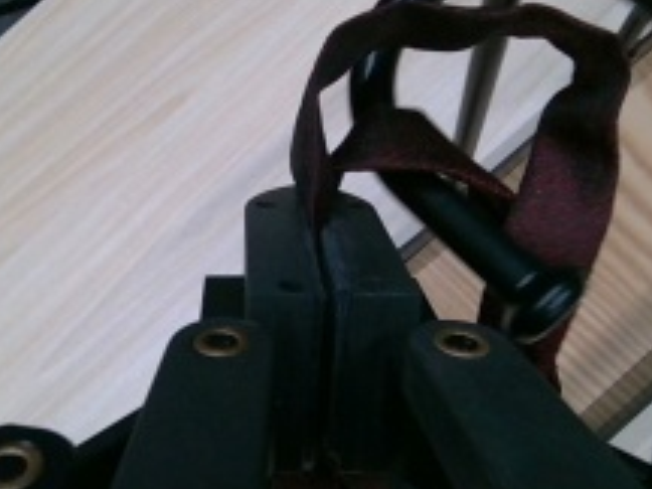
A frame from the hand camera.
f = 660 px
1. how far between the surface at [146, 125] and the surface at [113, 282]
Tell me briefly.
Close to 0.083 m.
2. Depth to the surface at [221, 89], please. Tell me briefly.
Approximately 0.330 m.
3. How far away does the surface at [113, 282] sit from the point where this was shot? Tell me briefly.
Close to 0.308 m.
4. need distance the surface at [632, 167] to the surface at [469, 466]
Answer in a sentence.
The distance is about 0.250 m.
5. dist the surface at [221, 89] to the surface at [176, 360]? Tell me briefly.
Best guess: 0.276 m.
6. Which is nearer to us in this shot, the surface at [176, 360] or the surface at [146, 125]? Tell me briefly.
The surface at [176, 360], by the look of it.
